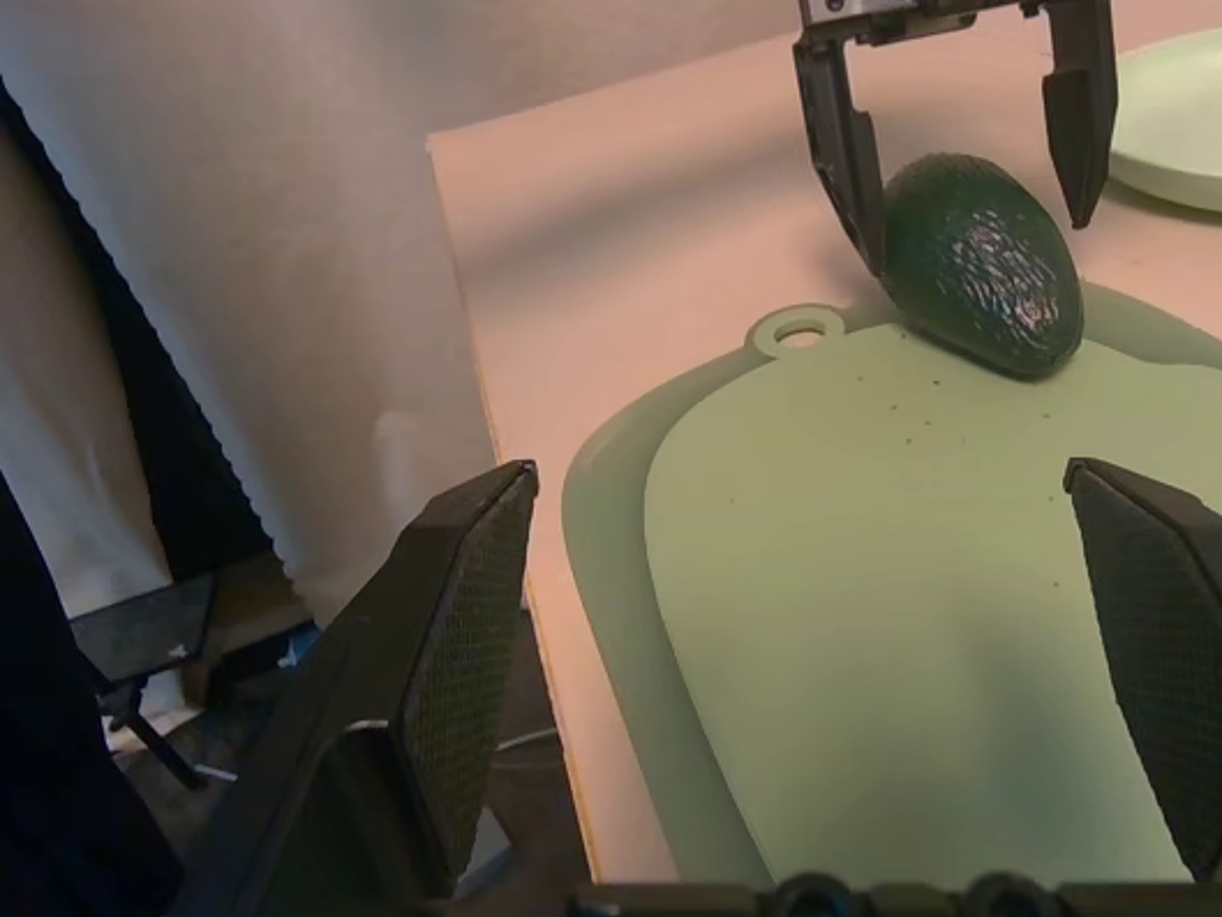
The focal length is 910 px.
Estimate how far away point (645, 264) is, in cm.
43.9
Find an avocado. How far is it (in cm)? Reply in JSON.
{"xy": [978, 264], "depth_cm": 30.3}
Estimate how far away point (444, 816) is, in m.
0.088
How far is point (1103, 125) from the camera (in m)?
0.307
